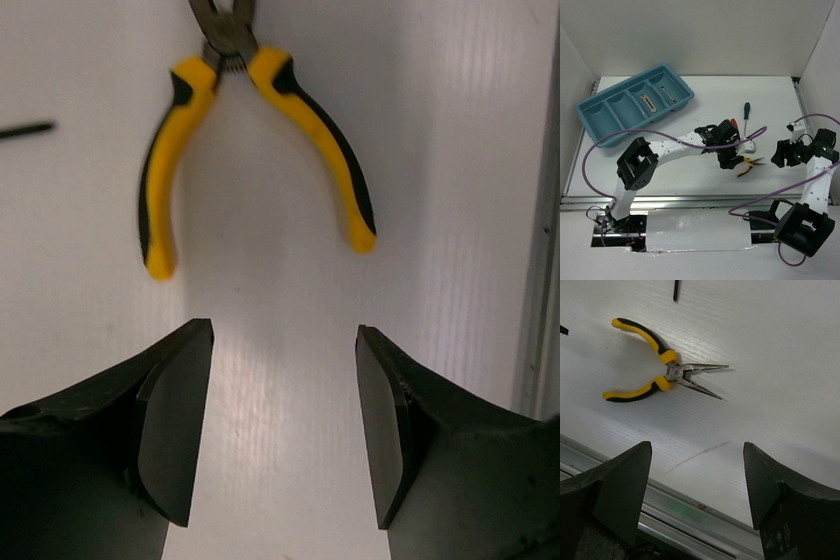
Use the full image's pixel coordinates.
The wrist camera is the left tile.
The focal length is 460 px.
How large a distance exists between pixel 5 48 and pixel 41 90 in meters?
0.02

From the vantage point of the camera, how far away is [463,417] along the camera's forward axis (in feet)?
0.23

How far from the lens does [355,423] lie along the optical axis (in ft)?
0.73

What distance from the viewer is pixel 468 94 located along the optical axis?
0.20 metres

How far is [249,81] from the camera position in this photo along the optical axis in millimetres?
196

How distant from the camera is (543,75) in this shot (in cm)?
19.5

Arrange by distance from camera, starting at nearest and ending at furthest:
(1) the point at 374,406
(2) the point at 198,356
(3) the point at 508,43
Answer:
(1) the point at 374,406 → (2) the point at 198,356 → (3) the point at 508,43

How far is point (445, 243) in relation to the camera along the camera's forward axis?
0.682 ft

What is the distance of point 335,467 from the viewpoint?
227 mm

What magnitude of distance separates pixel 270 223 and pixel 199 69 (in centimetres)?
6.8

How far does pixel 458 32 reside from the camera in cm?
19.2

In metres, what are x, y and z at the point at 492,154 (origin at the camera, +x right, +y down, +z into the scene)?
(0.095, -0.056, 0.201)

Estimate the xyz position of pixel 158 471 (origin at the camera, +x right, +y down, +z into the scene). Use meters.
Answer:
(-0.026, 0.040, 0.097)

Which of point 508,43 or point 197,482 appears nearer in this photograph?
point 508,43

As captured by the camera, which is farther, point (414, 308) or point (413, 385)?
point (414, 308)

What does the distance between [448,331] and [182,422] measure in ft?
0.47

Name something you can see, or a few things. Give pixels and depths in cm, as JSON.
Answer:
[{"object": "pliers", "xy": [310, 123], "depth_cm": 18.3}]

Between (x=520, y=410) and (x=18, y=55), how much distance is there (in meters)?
0.28
